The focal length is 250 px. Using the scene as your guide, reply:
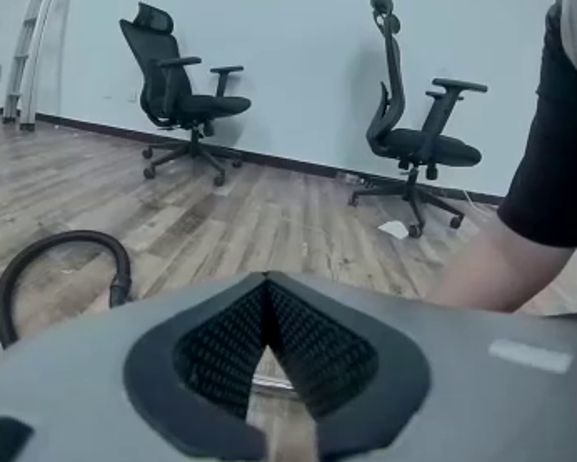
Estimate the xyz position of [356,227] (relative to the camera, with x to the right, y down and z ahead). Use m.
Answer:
(0.311, -0.008, 1.184)

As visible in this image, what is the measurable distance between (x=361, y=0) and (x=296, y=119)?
95.8 centimetres

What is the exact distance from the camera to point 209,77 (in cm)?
151.5

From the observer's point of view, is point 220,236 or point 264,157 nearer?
point 220,236

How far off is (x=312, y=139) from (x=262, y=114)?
405mm

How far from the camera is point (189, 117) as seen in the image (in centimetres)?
119.6

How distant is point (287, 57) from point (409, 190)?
116.6 centimetres

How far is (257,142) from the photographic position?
174.5cm

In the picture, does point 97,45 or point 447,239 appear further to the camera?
point 97,45

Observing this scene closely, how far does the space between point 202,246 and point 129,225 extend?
11.48 inches

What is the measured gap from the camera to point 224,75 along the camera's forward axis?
1440mm

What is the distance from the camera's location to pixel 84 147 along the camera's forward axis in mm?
1401

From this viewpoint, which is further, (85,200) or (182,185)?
(182,185)

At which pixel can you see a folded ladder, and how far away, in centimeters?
(37, 29), 104.9 centimeters

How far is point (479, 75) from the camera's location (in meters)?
1.379

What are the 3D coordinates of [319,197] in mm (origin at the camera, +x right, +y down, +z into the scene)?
(178, -185, 1446)

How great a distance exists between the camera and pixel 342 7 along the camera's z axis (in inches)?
48.33

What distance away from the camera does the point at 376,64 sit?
1412mm
